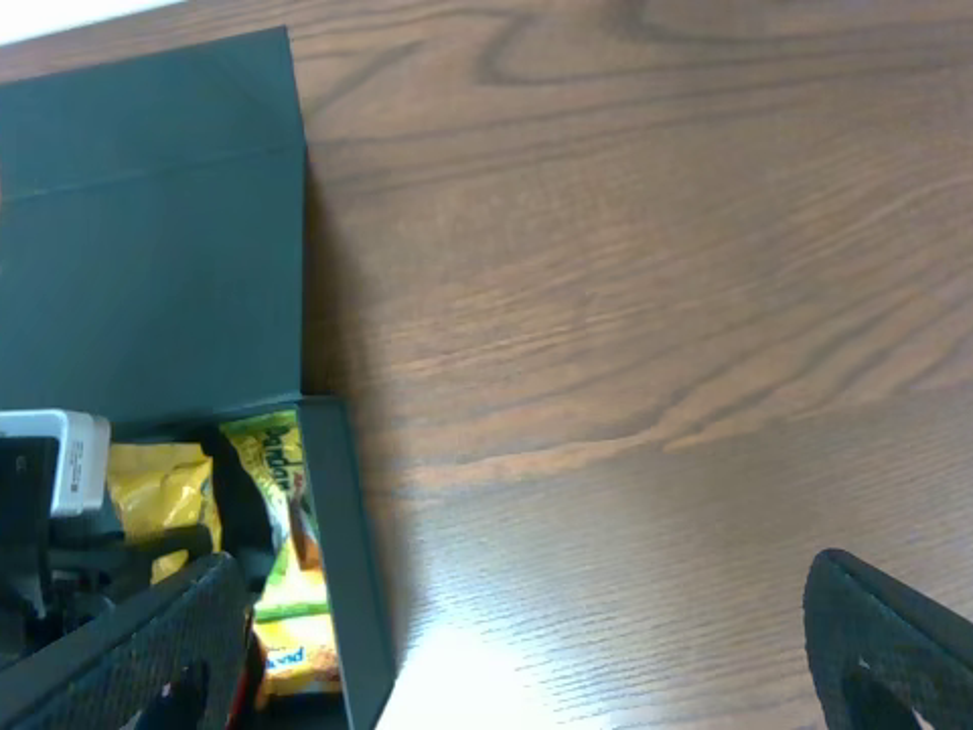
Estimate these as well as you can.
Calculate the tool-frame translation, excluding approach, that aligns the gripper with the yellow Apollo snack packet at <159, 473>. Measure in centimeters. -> It's 17.9 cm left and 11.5 cm down.
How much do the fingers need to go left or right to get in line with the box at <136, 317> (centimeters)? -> 21.2 cm left, more or less.
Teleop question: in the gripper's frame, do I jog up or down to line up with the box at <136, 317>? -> It's down.
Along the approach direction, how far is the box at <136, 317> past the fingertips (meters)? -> 0.267 m.
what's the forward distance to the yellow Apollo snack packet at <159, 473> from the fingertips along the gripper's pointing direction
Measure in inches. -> 7.9 in.
